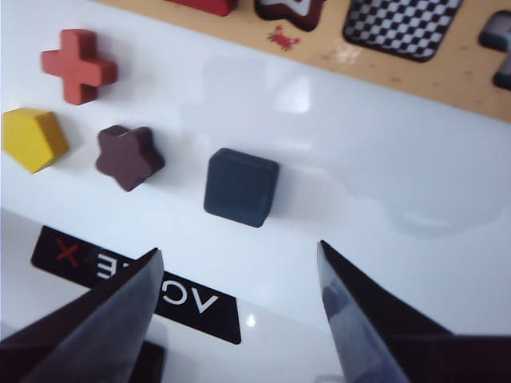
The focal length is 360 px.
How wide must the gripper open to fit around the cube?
roughly 3.3 centimetres
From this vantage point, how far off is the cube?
I'd say 17.3 centimetres.
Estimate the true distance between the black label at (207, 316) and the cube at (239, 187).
Somewhere around 16.1 centimetres.
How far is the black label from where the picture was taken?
29.2 centimetres from the camera.
